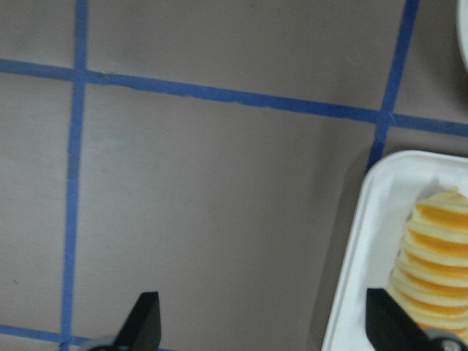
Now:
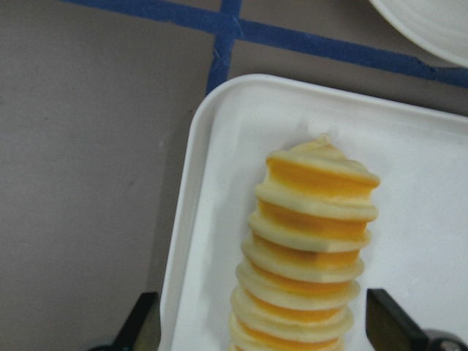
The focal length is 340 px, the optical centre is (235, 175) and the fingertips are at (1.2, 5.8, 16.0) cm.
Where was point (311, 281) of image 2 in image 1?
[455, 287]
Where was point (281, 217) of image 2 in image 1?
[433, 244]
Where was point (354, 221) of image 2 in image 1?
out of view
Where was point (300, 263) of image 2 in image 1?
[448, 274]
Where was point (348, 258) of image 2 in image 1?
out of view
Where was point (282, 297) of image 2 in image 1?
[433, 298]
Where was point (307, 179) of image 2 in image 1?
[452, 220]
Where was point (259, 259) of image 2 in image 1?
[416, 272]
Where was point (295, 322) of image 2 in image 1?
[441, 315]
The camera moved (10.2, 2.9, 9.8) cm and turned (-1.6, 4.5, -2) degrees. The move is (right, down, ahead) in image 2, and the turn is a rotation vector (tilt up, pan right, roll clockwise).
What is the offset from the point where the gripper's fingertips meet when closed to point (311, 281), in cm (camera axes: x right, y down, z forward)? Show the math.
Match in image 1: (455, 287)
Lens distortion: small
Corrected for the turn = (455, 287) rotated by (1.6, -4.5, 2) degrees = (414, 279)
Parallax in x = 414 - 311 = 103 px
Pixels from centre = 414 - 235 = 179 px
Depth = (focal length * move right - pixels from centre * move ahead) / parallax = (340 * 10.2 - 179 * 9.8) / 103 = (3468 - 1754.2) / 103 = 1713.8 / 103 = 16.6 cm
Right of the camera = (x - centre x) * depth / focal length = (311 - 235) * 16.6 / 340 = 3.7 cm
Down from the camera = (y - centre y) * depth / focal length = (281 - 175) * 16.6 / 340 = 5.2 cm
Offset = (right, down, depth) - fingertips = (3.7, 5.2, 16.6) - (1.2, 5.8, 16.0) = (2.5, -0.6, 0.6) cm
Between the fingers? maybe
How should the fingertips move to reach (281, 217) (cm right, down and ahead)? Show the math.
Match in image 1: (433, 244)
Lens distortion: small
Corrected for the turn = (433, 244) rotated by (1.6, -4.5, 2) degrees = (396, 238)
Parallax in x = 396 - 281 = 115 px
Pixels from centre = 396 - 235 = 161 px
Depth = (focal length * move right - pixels from centre * move ahead) / parallax = (340 * 10.2 - 161 * 9.8) / 115 = (3468 - 1577.8) / 115 = 1890.2 / 115 = 16.4 cm
Right of the camera = (x - centre x) * depth / focal length = (281 - 235) * 16.4 / 340 = 2.2 cm
Down from the camera = (y - centre y) * depth / focal length = (217 - 175) * 16.4 / 340 = 2.0 cm
Offset = (right, down, depth) - fingertips = (2.2, 2.0, 16.4) - (1.2, 5.8, 16.0) = (1.0, -3.8, 0.4) cm
Between the fingers? no
